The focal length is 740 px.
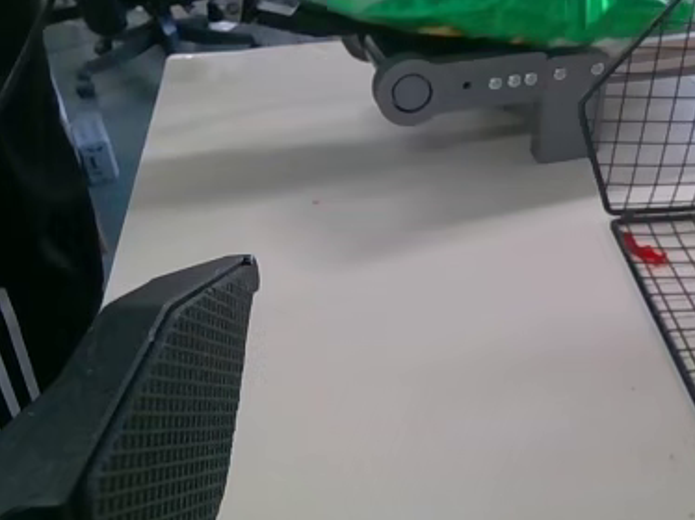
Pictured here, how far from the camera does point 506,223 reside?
393 mm

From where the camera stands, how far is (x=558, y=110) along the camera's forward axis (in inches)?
17.00

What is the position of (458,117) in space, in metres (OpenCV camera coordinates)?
(0.076, -0.098, 0.501)

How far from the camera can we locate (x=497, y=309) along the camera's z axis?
1.100 feet

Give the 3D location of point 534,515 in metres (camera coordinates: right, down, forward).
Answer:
(0.064, 0.087, 0.248)

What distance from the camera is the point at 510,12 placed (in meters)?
0.401

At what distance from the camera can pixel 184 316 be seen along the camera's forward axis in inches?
3.09

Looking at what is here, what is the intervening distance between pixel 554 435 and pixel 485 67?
224mm

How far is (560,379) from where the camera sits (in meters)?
0.296

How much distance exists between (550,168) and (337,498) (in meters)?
0.256

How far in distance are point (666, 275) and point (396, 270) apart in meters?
0.130

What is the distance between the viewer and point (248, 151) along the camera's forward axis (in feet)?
1.612

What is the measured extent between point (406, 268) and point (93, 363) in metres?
0.303

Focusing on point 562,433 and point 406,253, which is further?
point 406,253

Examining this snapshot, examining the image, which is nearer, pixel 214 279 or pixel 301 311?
pixel 214 279

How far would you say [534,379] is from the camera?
0.975 ft

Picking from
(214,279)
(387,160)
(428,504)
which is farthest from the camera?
(387,160)

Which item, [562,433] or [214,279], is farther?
[562,433]

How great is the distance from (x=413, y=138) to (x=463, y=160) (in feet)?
0.148

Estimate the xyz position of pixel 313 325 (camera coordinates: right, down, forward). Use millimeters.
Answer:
(-15, 30, 340)

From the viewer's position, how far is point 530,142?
0.451 m

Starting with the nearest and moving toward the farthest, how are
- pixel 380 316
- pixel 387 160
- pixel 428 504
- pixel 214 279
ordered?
pixel 214 279
pixel 428 504
pixel 380 316
pixel 387 160

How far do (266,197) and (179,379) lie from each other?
14.50 inches
